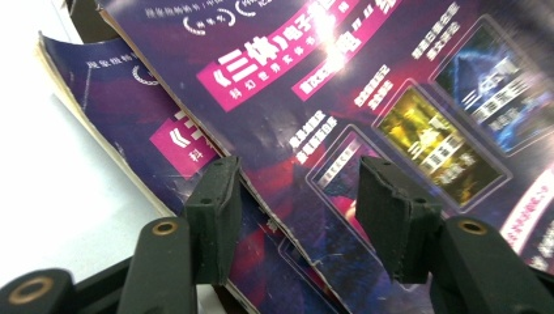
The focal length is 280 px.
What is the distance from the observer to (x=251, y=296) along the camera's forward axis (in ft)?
0.312

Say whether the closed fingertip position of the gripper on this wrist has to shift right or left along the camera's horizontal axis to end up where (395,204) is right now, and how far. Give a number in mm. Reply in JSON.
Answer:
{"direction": "right", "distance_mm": 22}

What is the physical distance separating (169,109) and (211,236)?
0.076m

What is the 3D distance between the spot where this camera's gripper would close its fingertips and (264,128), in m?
0.029

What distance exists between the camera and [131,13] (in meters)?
0.132

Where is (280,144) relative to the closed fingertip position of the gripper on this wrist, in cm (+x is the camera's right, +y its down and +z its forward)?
(-0.8, -1.3, 1.2)

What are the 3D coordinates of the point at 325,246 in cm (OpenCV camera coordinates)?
(1.9, 3.4, 10.8)

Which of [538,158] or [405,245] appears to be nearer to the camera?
[405,245]

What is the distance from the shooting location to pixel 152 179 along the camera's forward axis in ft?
0.349

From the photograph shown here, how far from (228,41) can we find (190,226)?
0.107m

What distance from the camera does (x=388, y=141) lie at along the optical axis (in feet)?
0.447

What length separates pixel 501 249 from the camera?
0.187 feet

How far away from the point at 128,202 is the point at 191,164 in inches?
1.28

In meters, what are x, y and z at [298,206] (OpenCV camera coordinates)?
(0.009, 0.019, 0.114)

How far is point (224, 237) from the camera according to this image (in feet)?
0.239

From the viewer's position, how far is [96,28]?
0.494 feet

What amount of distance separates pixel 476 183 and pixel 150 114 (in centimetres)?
15.3

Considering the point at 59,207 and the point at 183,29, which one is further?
the point at 183,29

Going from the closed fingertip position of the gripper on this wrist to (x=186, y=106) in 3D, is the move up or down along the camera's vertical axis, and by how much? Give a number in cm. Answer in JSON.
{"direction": "up", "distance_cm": 2.9}

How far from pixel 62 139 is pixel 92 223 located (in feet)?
0.141

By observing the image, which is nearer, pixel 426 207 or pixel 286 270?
pixel 426 207

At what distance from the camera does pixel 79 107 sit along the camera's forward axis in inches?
4.30

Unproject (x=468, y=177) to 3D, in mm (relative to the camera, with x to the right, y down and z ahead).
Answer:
(93, 10, 136)

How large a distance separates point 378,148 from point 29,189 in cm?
14.7

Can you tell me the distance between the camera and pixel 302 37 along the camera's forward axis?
0.157m

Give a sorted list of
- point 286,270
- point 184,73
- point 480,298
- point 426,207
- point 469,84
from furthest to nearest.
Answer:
1. point 469,84
2. point 184,73
3. point 286,270
4. point 426,207
5. point 480,298

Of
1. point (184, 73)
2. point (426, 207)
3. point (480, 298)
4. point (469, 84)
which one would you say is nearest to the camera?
point (480, 298)
